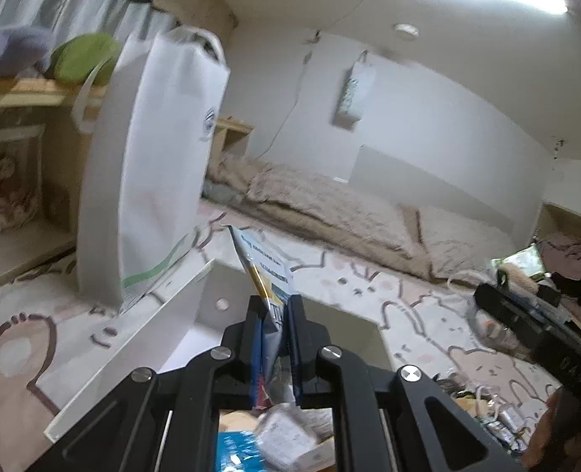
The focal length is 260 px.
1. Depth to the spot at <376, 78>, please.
Looks like 109.5 cm.
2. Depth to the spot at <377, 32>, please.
Looks like 88.5 cm.
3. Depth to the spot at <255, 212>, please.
Looks like 88.3 cm.
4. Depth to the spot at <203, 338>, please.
Looks like 34.5 cm.
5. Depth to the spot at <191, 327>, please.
Looks like 35.2 cm.
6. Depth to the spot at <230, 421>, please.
Looks like 21.1 cm.
